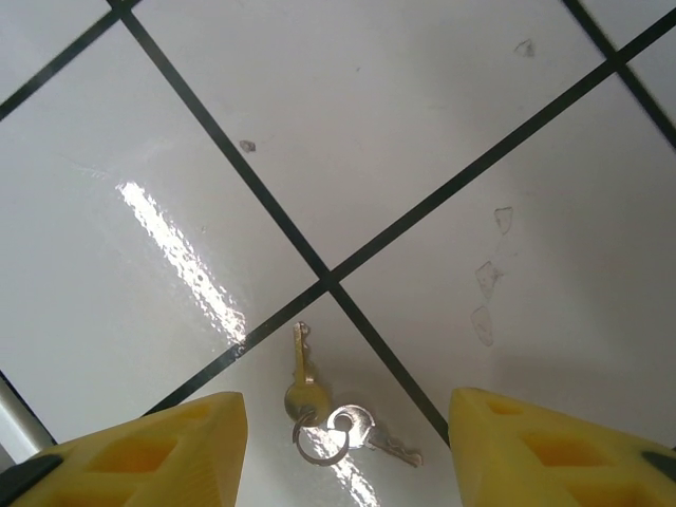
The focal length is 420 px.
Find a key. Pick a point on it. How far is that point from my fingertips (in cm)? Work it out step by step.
Where the fingertips would meet: pixel (346, 411), depth ≈ 9.3 cm
Key: pixel (306, 398), depth ≈ 12.2 cm
Ahead = object depth - fingertip depth = 12.2 - 9.3 = 2.9 cm
Right of the fingertips ≈ -1.1 cm
Down from the fingertips ≈ 0.7 cm
Total distance = √(ahead² + right² + down²) = √(2.9² + (-1.1)² + 0.7²) = 3.2 cm
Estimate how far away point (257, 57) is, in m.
0.12
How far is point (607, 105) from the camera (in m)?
0.11
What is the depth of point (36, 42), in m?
0.12
